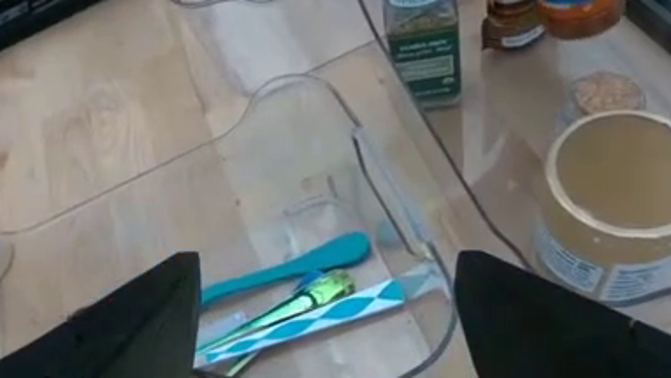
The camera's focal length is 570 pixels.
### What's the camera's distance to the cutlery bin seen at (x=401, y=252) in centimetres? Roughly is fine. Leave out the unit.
36

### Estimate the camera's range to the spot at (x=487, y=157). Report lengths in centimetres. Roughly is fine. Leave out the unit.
38

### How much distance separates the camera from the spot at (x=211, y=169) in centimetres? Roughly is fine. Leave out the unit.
42

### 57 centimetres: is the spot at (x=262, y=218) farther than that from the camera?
nope

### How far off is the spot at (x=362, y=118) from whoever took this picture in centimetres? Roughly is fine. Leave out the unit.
42

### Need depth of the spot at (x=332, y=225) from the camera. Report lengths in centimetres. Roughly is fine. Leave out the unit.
38

